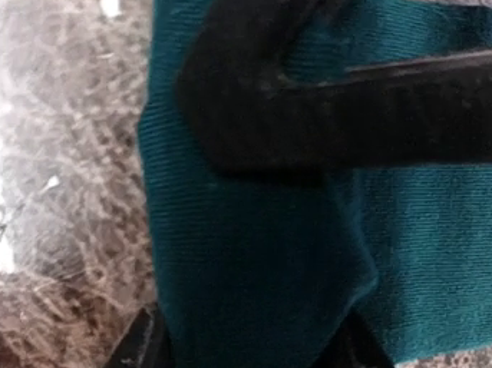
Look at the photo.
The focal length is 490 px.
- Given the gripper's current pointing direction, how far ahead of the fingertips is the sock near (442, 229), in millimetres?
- About 24 millimetres
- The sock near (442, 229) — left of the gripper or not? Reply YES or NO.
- NO
